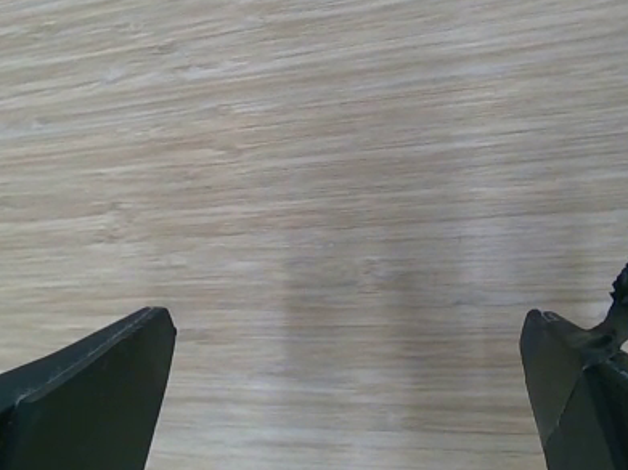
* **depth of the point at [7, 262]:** 27cm
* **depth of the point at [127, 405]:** 12cm
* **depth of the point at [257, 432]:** 22cm
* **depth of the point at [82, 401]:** 10cm
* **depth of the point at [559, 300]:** 19cm
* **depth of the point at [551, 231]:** 19cm
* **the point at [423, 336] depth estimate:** 20cm
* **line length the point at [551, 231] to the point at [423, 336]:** 5cm
